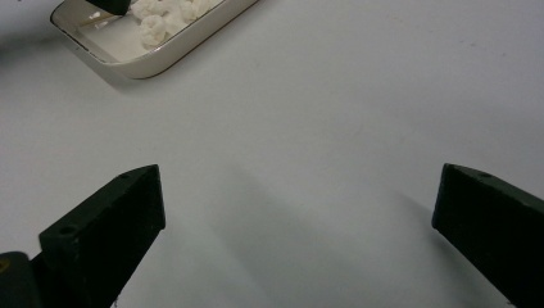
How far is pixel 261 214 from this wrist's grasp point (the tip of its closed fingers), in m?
0.023

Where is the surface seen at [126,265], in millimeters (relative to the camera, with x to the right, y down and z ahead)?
(-36, 28, 69)

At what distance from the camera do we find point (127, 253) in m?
0.070

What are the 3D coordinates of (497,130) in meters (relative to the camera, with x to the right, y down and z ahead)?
(0.095, -0.010, 0.116)

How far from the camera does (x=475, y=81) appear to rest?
0.132 metres

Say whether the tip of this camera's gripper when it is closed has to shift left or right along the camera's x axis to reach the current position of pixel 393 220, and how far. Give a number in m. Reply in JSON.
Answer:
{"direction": "right", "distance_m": 0.037}

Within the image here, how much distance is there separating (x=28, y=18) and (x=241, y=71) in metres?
0.271

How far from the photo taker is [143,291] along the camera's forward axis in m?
0.106

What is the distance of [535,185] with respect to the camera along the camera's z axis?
0.330 ft

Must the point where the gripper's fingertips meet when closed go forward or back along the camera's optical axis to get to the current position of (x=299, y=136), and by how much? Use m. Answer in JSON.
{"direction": "forward", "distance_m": 0.022}

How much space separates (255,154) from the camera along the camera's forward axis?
0.133 metres

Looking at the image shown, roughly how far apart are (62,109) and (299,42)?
162 mm

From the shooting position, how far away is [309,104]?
5.68 inches

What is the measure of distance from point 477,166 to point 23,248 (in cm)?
19.7

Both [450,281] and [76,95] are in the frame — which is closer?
[450,281]

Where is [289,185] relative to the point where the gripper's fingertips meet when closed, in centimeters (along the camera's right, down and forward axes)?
(-0.1, 0.7, 0.8)

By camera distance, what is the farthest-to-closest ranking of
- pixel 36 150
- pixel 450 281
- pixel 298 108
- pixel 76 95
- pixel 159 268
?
1. pixel 76 95
2. pixel 36 150
3. pixel 298 108
4. pixel 159 268
5. pixel 450 281

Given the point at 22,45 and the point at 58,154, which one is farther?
the point at 22,45

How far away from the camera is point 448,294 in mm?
87

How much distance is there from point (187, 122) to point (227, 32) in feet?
0.271

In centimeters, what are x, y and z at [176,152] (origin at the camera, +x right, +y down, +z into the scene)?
(-4.9, -0.1, 14.3)

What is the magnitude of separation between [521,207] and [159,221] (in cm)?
9.4

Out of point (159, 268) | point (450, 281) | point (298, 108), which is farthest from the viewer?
point (298, 108)

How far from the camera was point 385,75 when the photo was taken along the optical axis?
145 mm

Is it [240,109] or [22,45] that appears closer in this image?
[240,109]

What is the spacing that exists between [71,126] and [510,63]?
24.5 cm

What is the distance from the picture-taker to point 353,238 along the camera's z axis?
4.04 inches
